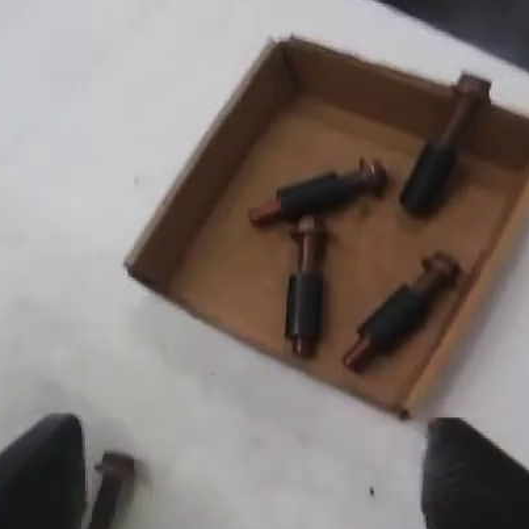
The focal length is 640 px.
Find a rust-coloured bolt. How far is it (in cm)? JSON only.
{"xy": [404, 311], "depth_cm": 31.3}
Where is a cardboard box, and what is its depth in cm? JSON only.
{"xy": [314, 108], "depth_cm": 37.3}
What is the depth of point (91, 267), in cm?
36.3
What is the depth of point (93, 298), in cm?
35.6
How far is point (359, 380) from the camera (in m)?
0.317
